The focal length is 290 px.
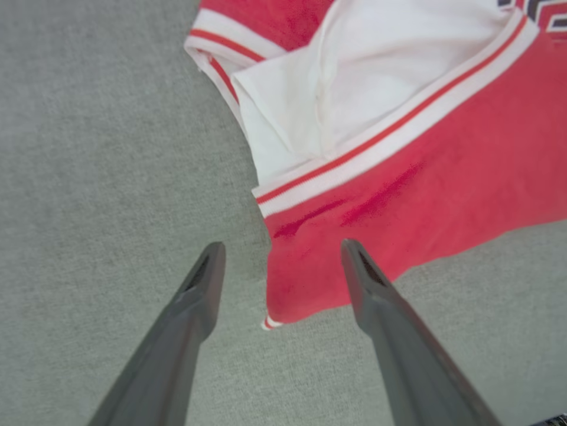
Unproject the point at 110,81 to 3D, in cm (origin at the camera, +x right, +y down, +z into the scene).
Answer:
(-10.4, -7.9, 17.1)

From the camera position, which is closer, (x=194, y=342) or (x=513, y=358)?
(x=194, y=342)

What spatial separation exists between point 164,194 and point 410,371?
0.157 meters

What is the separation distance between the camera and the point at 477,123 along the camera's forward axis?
15.3 cm

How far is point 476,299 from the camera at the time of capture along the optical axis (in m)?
0.185

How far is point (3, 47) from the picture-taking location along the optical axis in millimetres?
172

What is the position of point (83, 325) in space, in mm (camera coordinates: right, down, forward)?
(-129, 73, 186)

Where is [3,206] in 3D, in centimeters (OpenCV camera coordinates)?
(-18.0, -0.4, 18.1)

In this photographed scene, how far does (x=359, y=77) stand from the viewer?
149 millimetres

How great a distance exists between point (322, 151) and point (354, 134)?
1.9cm

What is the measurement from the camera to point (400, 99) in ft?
0.493

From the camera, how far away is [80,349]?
0.618ft

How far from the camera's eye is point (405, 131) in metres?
0.152

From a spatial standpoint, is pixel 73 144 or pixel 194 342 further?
pixel 73 144

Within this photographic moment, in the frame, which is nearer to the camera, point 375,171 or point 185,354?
point 185,354

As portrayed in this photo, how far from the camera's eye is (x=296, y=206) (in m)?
0.160

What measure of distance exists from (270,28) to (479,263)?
189mm

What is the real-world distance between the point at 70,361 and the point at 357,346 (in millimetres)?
189

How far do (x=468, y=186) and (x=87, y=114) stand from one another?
0.743ft

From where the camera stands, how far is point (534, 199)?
15.8 centimetres

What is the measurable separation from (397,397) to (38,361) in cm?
23.6
